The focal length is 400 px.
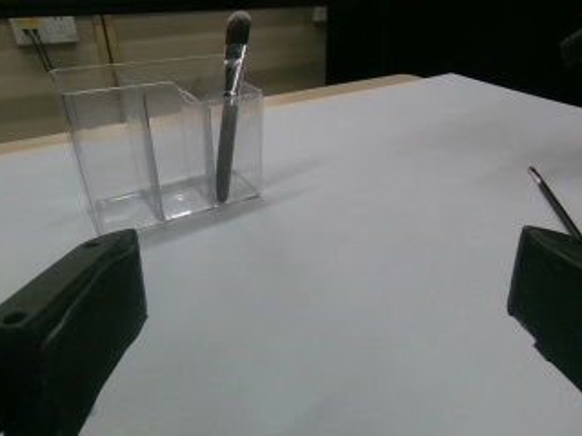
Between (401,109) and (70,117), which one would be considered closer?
(70,117)

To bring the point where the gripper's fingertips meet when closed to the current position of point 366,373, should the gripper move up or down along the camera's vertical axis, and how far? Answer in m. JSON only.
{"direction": "down", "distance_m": 0.069}

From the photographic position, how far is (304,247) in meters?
0.270

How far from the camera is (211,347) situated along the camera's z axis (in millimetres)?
198

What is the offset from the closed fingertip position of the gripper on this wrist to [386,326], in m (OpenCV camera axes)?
(0.043, 0.053, 0.102)

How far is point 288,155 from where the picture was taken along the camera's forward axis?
394 mm

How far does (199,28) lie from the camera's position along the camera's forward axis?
1.480 m

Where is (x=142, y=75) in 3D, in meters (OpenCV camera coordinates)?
(-0.106, -0.102, 0.279)

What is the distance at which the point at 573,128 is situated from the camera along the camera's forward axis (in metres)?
0.490

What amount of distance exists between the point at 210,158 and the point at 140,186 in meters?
0.051

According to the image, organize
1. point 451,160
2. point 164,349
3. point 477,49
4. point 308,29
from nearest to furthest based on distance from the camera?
1. point 164,349
2. point 451,160
3. point 477,49
4. point 308,29

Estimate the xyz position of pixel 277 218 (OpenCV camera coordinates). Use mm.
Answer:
(-10, 1, 298)

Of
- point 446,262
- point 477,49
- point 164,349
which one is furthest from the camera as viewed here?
point 477,49

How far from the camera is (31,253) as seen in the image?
25.2 cm

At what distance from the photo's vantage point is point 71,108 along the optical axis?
0.709 feet

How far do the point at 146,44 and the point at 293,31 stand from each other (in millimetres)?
663

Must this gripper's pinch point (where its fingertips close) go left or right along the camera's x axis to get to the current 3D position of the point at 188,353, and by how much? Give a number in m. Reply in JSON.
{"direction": "left", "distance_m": 0.060}

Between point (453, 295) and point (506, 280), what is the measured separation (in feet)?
0.135

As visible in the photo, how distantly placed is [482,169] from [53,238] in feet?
1.231

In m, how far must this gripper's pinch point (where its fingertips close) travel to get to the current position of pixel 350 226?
0.185

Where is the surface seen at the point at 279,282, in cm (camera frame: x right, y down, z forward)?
(-0.7, 3.9, 24.0)

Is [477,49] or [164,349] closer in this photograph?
[164,349]

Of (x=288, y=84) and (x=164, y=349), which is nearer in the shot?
(x=164, y=349)

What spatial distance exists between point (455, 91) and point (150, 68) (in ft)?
1.602

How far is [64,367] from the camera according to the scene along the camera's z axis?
0.063 metres

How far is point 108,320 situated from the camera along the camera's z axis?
0.077 meters

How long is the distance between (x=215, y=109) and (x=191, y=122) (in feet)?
0.060
